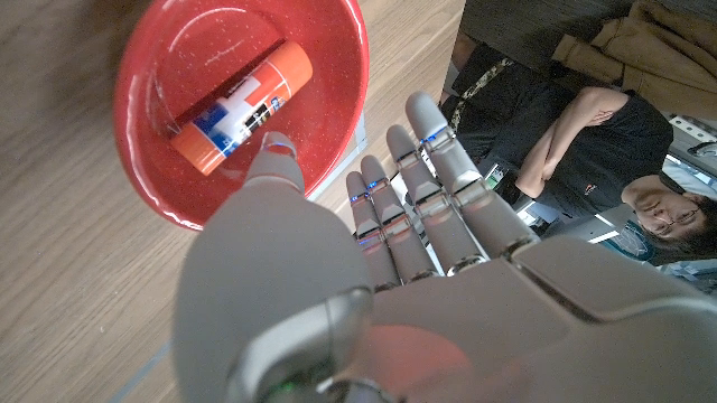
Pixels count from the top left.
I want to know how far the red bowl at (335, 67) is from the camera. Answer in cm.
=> Approx. 19.4 centimetres
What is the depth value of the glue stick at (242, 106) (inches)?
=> Approx. 6.4 inches
